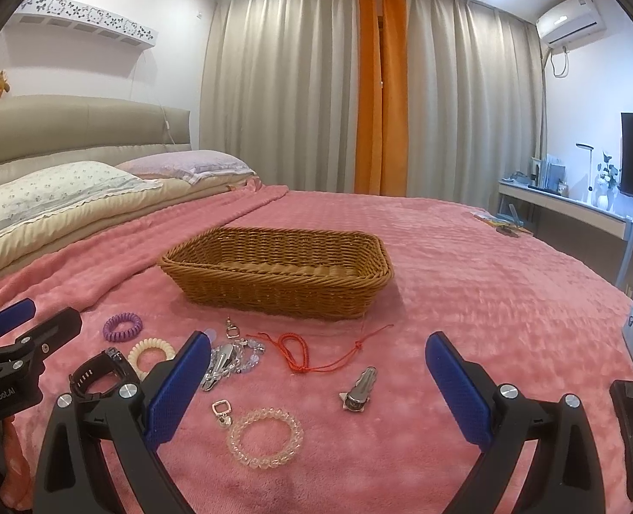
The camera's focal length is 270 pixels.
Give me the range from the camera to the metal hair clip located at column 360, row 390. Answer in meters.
Maybe 0.18 m.
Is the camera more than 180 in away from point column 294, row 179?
no
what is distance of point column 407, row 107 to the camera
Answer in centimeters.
Approximately 180 cm.
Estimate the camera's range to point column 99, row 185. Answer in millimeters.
Its depth is about 503 mm.
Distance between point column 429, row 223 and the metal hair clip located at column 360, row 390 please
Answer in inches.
Somewhere around 28 in.
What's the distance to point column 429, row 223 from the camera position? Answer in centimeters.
The depth is 79 cm.
